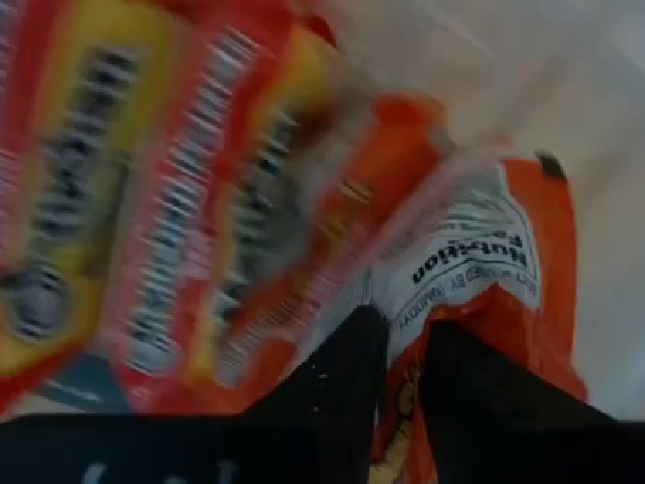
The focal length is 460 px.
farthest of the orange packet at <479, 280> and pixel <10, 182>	Pixel <10, 182>.
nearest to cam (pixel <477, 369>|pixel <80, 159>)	Pixel <477, 369>.
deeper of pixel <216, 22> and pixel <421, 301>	Pixel <216, 22>.
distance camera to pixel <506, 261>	94 mm.
